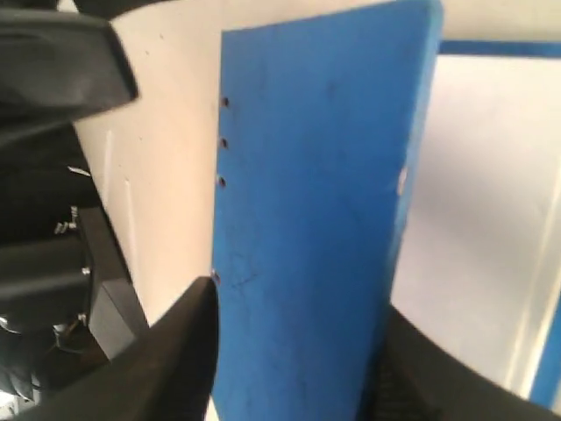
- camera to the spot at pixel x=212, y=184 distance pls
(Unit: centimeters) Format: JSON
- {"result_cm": 27.4}
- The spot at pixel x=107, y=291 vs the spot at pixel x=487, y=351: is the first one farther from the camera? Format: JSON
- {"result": true}
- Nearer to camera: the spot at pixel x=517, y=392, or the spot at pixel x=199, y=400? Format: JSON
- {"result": "spot at pixel x=199, y=400"}
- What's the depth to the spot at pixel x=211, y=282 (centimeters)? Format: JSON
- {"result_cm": 11.3}
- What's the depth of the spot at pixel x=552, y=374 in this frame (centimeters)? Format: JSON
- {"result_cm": 11.4}
